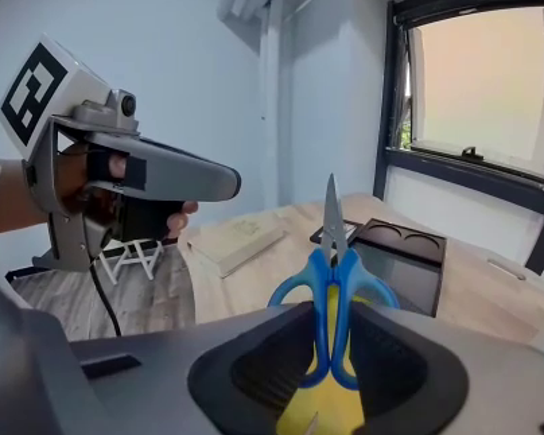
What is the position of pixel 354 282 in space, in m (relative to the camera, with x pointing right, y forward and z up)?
(0.046, 0.107, -0.038)

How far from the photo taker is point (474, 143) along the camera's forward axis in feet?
2.058

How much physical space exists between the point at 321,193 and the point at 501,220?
102.9cm

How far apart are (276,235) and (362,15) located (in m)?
1.135

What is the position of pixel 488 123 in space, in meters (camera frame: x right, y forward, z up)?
(0.955, 0.528, 0.438)

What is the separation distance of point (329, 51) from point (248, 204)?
138.5 centimetres

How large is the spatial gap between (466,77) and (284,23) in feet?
4.257

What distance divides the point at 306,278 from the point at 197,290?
15.50 inches

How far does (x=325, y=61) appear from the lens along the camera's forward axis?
945mm

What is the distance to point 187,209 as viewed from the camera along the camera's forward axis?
17.4cm

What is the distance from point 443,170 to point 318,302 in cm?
97.9

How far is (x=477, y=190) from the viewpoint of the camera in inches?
21.88

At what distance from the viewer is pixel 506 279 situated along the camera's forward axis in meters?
0.273

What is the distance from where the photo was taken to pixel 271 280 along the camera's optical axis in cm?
45.1

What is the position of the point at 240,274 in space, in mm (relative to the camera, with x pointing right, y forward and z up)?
(-76, 483, -131)

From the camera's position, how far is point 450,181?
0.671m

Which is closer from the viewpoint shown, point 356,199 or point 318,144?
point 356,199

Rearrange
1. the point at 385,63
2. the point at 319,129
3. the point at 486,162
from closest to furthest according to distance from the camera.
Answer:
the point at 486,162 → the point at 385,63 → the point at 319,129

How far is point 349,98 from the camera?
0.854m

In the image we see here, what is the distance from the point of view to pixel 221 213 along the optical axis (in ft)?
6.181

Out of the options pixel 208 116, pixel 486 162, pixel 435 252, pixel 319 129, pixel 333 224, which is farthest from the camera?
pixel 208 116

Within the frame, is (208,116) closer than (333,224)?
No
